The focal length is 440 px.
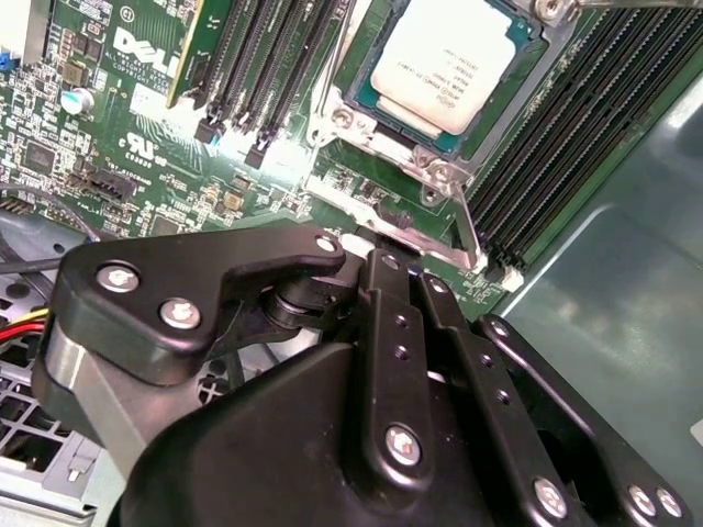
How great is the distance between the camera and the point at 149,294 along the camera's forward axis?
71mm

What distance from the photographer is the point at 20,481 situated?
6.81 inches

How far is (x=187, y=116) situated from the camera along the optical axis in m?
0.158

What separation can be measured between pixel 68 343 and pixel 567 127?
0.184 meters

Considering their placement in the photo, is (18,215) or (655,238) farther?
(18,215)

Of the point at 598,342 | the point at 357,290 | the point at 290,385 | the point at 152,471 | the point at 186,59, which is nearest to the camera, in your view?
the point at 152,471

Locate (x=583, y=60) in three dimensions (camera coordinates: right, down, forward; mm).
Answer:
(89, -76, 164)

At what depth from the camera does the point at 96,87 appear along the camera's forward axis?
17.2 centimetres

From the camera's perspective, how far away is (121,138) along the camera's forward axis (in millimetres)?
182

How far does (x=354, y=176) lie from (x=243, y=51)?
0.065 m

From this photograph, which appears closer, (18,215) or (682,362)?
(682,362)

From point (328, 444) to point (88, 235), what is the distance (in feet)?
0.556

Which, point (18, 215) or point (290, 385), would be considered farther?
point (18, 215)

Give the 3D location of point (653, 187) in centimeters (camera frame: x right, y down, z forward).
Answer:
(11.8, -2.9, 16.7)

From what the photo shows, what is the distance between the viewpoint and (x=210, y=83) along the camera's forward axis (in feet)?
0.544

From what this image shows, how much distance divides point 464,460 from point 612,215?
14.8 cm

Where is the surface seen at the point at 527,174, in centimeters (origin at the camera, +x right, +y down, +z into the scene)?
(7.6, -3.7, 18.6)

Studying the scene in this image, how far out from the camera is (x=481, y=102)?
16.5 centimetres

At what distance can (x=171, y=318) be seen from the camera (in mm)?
69

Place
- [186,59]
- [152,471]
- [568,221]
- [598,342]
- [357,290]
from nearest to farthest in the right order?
[152,471]
[357,290]
[186,59]
[598,342]
[568,221]

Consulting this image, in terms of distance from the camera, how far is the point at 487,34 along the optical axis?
15.4cm

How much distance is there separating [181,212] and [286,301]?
11.3 centimetres

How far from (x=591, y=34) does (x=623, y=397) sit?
130mm
